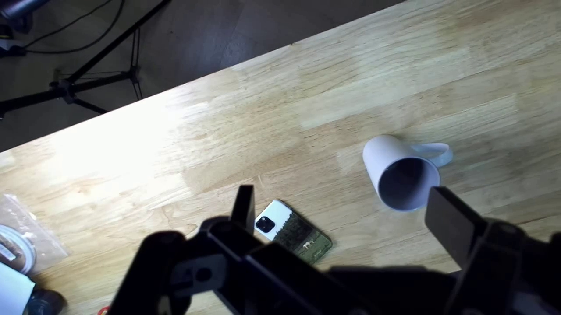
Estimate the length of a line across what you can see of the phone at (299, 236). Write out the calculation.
Real size ≈ 15.0 cm
Edges: (262, 210), (324, 254)
Apparent size = √((324 - 262)² + (254 - 210)²) = 76 px
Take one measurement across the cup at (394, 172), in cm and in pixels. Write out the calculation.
Real size ≈ 10.5 cm
Edges: (366, 168), (440, 179)
Apparent size = √((440 - 366)² + (179 - 168)²) = 75 px
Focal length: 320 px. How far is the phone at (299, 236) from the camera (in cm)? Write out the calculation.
Depth = focal length × real size / apparent size = 320 × 15.0 / 76 = 63.2 cm
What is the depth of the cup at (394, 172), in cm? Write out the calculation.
Depth = focal length × real size / apparent size = 320 × 10.5 / 75 = 44.8 cm
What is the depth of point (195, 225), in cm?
61.2
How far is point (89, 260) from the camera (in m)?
0.645
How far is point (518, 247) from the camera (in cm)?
10.3
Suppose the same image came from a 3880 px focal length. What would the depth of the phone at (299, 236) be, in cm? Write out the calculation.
Depth = focal length × real size / apparent size = 3880 × 15.0 / 76 = 765.8 cm
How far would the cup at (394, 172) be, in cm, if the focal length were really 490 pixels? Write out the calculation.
Depth = focal length × real size / apparent size = 490 × 10.5 / 75 = 68.6 cm
